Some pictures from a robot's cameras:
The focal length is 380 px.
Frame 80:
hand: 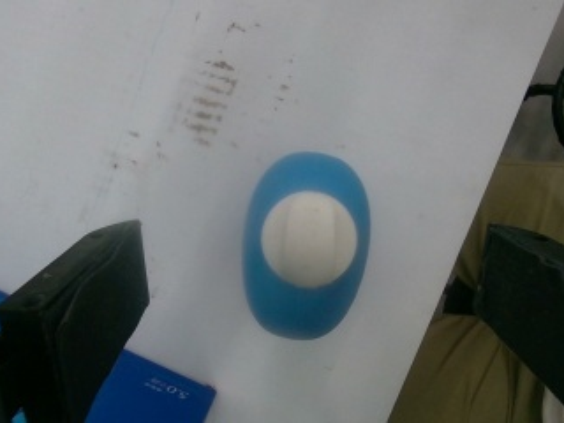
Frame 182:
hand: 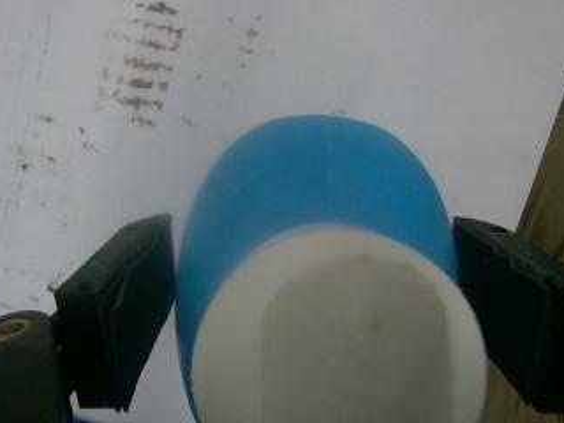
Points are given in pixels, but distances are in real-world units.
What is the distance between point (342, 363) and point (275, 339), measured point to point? Best guess: 0.011 m.
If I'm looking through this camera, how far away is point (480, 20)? Estimated at 0.223 m.
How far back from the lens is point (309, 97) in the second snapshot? Close to 0.225 m.
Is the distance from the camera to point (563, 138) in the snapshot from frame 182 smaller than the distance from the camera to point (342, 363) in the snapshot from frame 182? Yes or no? No.
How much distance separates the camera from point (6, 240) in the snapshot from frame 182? Depth: 0.229 m.
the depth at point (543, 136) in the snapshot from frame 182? Point (543, 136) in the snapshot from frame 182 sits about 0.227 m away.
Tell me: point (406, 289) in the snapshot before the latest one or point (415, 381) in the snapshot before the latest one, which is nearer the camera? Point (406, 289) in the snapshot before the latest one sits closer.
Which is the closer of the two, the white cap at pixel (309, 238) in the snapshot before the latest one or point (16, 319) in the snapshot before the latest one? point (16, 319) in the snapshot before the latest one
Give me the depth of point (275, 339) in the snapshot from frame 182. It's about 0.060 m away.
